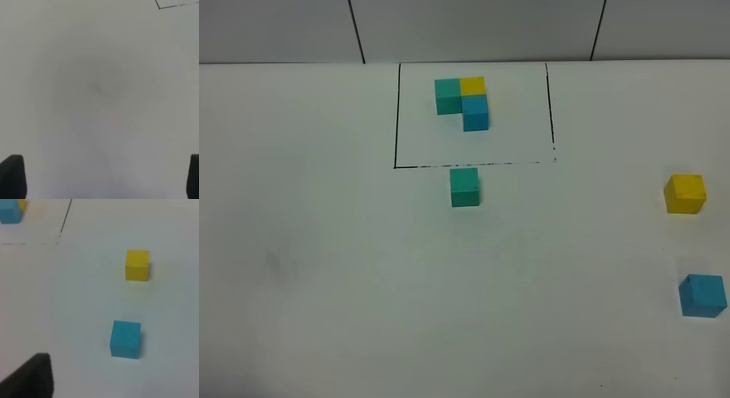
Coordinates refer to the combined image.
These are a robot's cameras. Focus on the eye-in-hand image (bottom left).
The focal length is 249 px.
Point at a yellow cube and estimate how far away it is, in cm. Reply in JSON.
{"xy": [137, 265], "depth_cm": 42.8}
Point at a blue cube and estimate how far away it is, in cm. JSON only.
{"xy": [125, 339], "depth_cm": 34.1}
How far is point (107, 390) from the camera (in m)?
0.336
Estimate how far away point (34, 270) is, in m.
0.478
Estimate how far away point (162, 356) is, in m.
0.365
